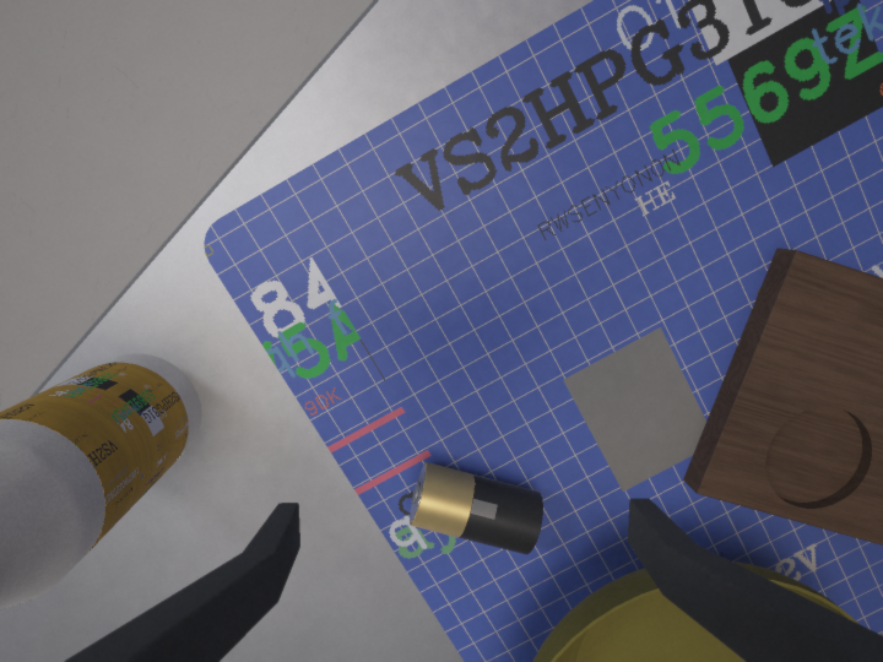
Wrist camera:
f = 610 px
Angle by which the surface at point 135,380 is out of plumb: 0 degrees
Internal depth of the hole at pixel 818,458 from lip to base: 6 millimetres
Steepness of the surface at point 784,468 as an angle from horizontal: 0 degrees
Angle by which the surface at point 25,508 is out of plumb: 23 degrees
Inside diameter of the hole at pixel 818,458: 45 millimetres
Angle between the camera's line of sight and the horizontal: 79 degrees
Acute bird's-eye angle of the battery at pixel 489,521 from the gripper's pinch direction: 17 degrees
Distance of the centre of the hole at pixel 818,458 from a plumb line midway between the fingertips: 159 millimetres
